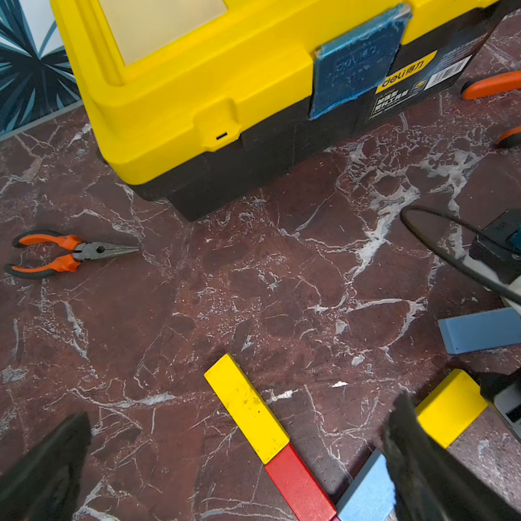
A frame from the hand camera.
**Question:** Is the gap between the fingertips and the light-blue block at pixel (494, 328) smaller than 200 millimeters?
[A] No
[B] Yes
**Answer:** A

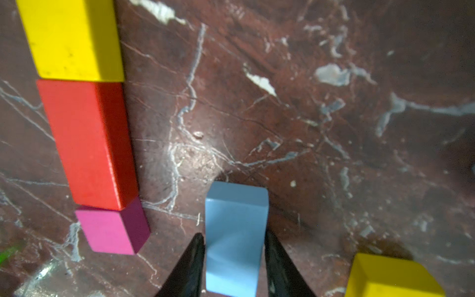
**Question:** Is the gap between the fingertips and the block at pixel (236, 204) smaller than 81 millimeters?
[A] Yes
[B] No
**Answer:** A

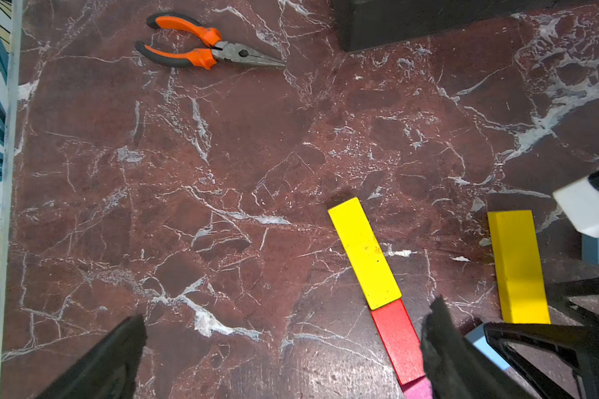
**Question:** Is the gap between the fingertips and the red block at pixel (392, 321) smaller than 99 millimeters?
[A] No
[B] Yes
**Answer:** A

